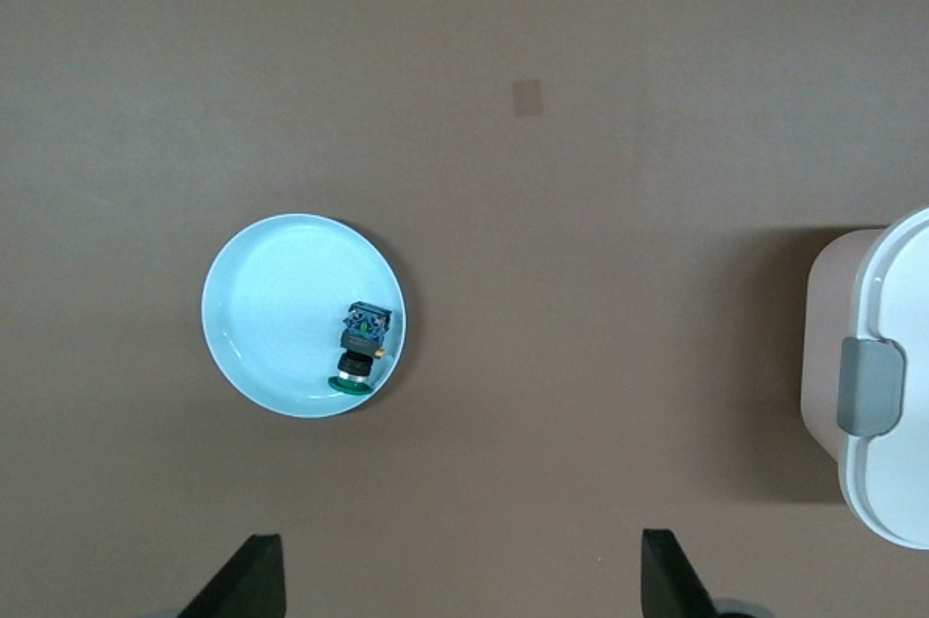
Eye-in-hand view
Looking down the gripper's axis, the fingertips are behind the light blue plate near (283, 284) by 39 cm.
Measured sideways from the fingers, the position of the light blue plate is 19 cm left.
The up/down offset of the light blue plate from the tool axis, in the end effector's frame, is 5 cm up.
